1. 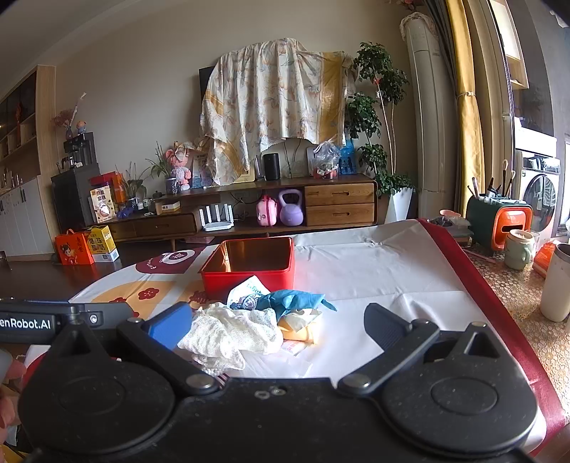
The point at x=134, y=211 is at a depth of 207 cm.
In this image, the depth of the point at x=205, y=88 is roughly 175 cm.
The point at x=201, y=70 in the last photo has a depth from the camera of 171 cm.
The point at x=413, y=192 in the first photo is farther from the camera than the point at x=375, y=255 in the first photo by 116 cm.
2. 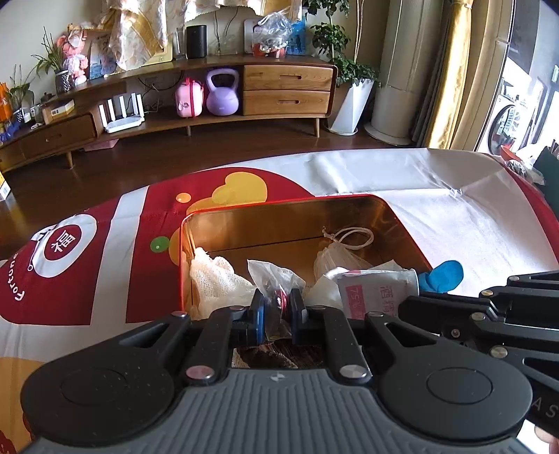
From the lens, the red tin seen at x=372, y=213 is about 23 cm away.
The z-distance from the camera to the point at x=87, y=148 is 128 cm.
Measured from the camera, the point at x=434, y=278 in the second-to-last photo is 49 cm away.
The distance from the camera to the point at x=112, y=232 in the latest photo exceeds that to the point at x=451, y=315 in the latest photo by 14 cm.
